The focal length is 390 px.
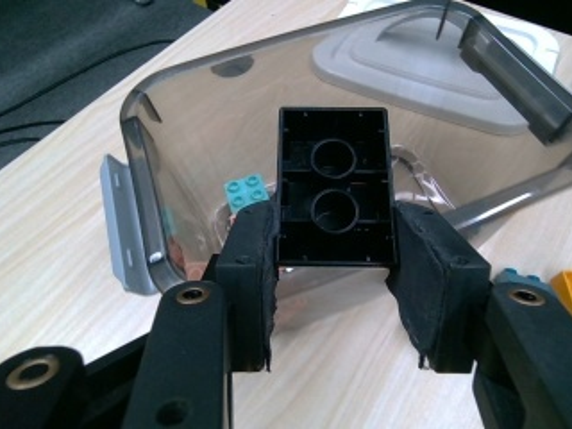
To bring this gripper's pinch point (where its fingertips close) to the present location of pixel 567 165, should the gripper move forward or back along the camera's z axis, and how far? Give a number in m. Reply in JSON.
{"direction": "forward", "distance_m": 0.072}

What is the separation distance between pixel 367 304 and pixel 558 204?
0.188 metres

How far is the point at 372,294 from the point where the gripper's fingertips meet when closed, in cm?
18.0

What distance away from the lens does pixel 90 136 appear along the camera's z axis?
39.8 centimetres

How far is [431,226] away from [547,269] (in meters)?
0.263

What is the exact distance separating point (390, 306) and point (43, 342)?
258 mm

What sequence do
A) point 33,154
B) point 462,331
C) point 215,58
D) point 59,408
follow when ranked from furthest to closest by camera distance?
point 33,154 > point 215,58 > point 462,331 > point 59,408

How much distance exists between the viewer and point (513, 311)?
0.064 meters

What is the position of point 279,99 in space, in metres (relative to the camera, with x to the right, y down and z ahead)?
(-0.004, -0.085, 0.286)

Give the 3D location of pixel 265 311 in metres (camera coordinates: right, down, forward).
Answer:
(-0.004, 0.021, 0.082)

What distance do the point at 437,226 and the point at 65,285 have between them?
0.313m

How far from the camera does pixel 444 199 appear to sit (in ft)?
1.072

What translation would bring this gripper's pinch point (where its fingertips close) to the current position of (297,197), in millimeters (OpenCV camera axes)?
(-10, -13, 9)

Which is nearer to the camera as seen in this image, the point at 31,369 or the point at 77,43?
the point at 31,369

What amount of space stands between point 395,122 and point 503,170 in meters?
0.110

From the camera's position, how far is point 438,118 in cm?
36.6

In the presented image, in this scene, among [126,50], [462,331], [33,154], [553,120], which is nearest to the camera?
[462,331]

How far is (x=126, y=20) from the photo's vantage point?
159.9 cm

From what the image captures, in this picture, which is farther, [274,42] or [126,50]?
[126,50]

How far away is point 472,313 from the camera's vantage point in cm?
7.4

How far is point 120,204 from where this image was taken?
0.716ft

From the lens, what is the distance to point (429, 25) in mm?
266

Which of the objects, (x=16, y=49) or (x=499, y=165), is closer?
(x=499, y=165)

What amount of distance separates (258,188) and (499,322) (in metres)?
0.263

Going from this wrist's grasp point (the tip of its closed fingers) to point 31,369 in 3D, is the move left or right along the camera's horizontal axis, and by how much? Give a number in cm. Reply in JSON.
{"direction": "left", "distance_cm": 5.2}

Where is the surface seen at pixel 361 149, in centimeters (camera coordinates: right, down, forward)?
(2.6, -2.2, 13.1)

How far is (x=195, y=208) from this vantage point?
31.3 cm
